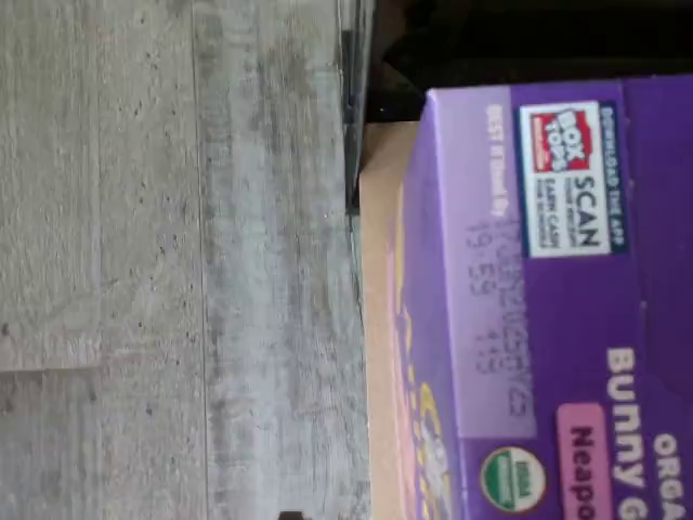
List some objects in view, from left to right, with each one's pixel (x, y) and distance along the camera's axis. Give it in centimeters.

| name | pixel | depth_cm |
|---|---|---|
| brown cardboard box | [388, 147] | 31.2 |
| purple snack box | [541, 257] | 10.4 |

